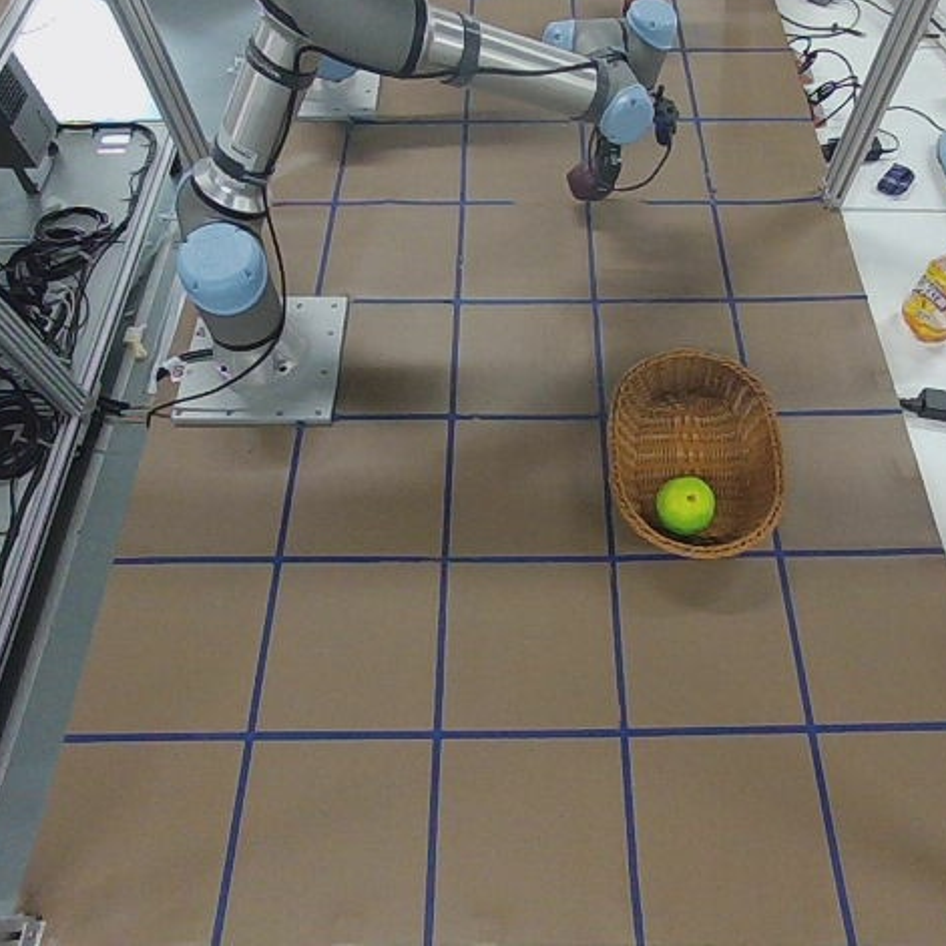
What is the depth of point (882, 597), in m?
1.027
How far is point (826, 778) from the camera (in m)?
0.913
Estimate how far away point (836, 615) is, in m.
1.015
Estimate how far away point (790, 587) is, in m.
1.036
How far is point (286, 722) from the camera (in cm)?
95.4
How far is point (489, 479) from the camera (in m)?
1.125
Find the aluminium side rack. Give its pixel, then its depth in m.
(25, 242), 2.266 m
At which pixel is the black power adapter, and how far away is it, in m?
(930, 402), 1.260 m
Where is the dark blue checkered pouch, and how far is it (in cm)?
(896, 179), 152.3 cm
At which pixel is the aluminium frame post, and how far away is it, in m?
(912, 21), 1.102 m
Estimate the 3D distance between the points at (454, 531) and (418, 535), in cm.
5.3
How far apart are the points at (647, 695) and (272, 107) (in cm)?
92.3
